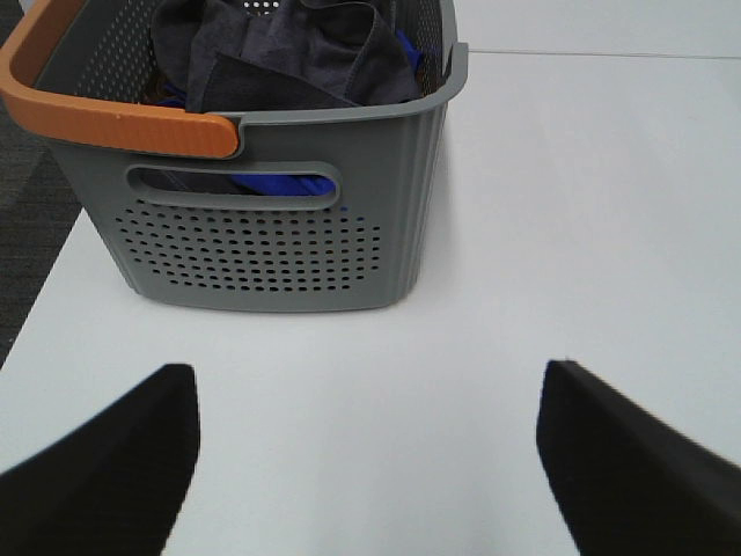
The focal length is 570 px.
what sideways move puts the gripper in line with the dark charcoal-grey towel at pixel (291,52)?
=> 6.1 cm to the left
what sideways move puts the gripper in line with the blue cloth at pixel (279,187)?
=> 6.3 cm to the left
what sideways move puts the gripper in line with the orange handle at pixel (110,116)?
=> 12.5 cm to the left
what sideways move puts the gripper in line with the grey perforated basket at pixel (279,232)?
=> 5.3 cm to the left
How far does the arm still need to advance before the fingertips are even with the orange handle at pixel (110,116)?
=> 19.0 cm
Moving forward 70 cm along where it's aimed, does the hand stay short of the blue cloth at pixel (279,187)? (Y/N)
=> N
